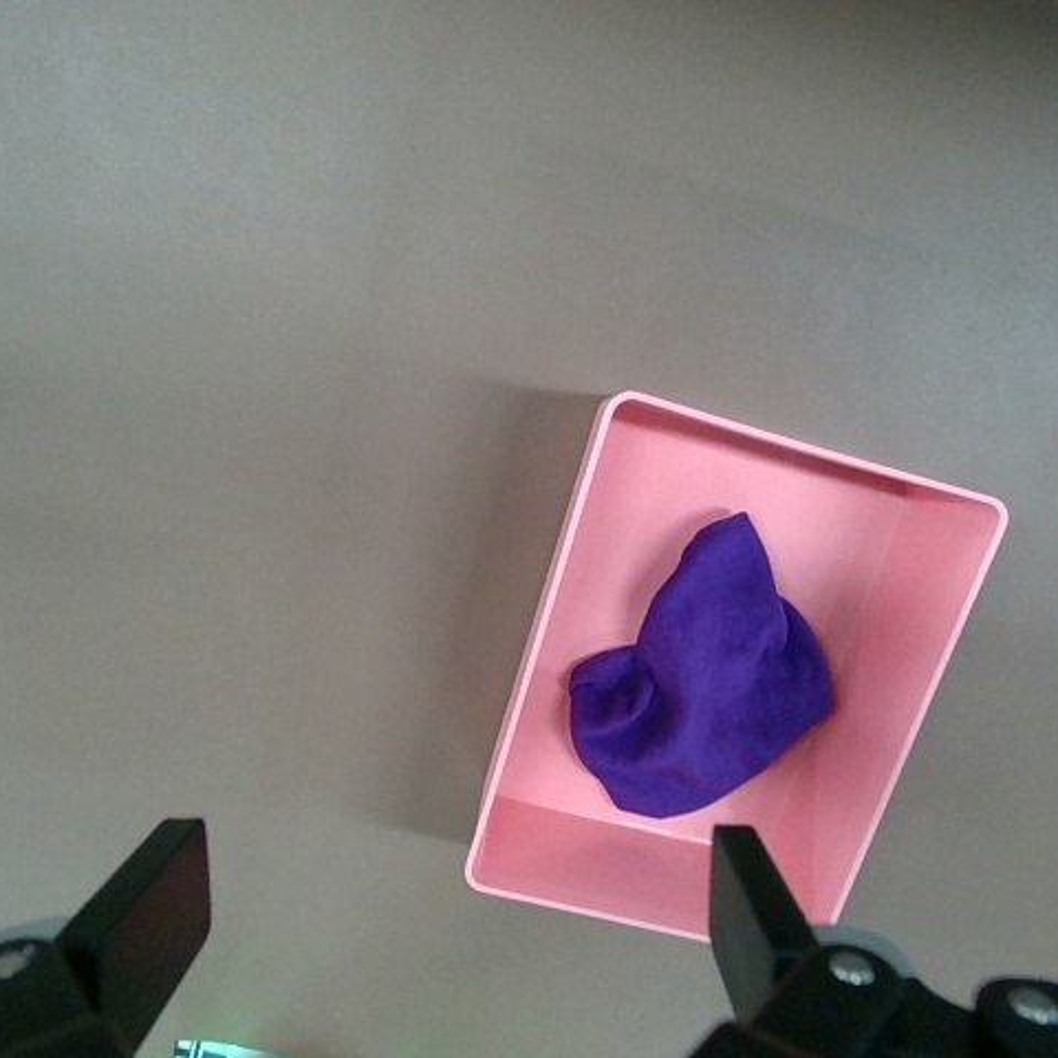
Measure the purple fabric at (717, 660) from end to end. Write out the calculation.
True size ~ 18.2 cm
Edges: (585, 764), (790, 604)
Size in pixels = sqrt((790 - 585)**2 + (764 - 604)**2) = 260 px
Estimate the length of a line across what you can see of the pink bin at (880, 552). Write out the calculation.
True size ~ 33.4 cm
Edges: (662, 931), (807, 445)
Size in pixels = sqrt((807 - 662)**2 + (931 - 445)**2) = 507 px
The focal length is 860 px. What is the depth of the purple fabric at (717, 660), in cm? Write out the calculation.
Depth = focal length * true size / size in pixels = 860 * 18.2 / 260 = 60.2 cm
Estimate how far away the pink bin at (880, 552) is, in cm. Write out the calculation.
Depth = focal length * true size / size in pixels = 860 * 33.4 / 507 = 56.7 cm
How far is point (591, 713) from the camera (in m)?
0.601
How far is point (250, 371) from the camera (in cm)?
55.0
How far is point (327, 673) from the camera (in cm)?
60.3
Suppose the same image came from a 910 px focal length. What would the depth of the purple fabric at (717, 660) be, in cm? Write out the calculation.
Depth = focal length * true size / size in pixels = 910 * 18.2 / 260 = 63.7 cm
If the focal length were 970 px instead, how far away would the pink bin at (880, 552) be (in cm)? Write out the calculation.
Depth = focal length * true size / size in pixels = 970 * 33.4 / 507 = 63.9 cm
